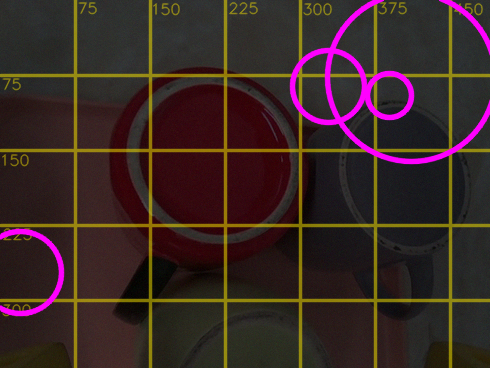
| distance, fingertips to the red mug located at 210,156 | 0.08 m |
